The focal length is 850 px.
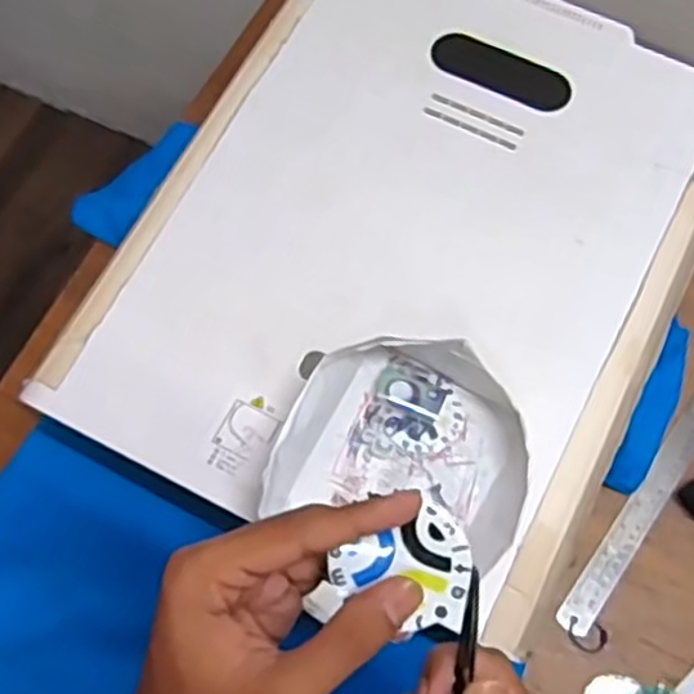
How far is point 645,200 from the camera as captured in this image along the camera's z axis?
0.667m

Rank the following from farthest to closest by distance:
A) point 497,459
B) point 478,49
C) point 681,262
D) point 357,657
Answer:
point 478,49
point 681,262
point 497,459
point 357,657

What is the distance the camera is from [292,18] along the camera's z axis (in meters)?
0.737

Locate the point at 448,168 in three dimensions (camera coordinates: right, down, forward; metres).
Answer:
(0.082, -0.145, 0.683)

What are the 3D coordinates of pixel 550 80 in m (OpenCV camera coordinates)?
(0.170, -0.222, 0.706)

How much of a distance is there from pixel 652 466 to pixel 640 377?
0.171m

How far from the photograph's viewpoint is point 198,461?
23.56 inches

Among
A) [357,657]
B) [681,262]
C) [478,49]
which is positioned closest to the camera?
[357,657]

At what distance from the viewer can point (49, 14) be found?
181.1cm

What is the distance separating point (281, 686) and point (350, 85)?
1.742 ft

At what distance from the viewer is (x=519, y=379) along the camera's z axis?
2.051 ft

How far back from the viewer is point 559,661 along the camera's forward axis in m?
0.706

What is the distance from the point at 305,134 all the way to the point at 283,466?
290 millimetres

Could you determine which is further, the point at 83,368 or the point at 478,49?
the point at 478,49

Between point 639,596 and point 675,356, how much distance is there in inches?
8.77

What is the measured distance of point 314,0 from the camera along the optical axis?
0.738 m

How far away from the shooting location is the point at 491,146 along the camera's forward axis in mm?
690

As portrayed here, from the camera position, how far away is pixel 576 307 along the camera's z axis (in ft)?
2.100

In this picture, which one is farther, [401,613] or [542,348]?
[542,348]

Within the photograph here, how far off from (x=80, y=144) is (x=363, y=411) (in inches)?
59.30

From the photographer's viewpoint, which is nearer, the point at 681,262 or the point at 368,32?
the point at 681,262

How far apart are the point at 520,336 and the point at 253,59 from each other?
0.328 meters

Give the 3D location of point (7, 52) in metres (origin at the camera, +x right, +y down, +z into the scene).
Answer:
(-0.752, -0.652, 1.876)
